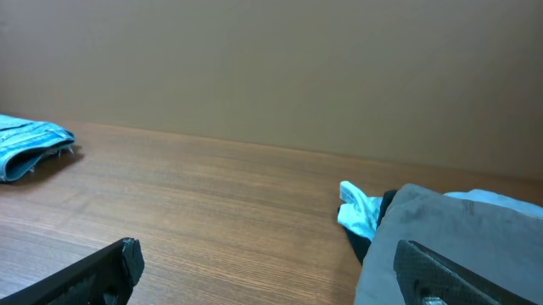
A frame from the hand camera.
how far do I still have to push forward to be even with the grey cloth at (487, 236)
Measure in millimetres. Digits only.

199

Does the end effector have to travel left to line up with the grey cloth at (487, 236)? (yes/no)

no

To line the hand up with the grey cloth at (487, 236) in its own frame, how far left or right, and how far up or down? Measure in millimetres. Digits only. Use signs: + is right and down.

275, 169

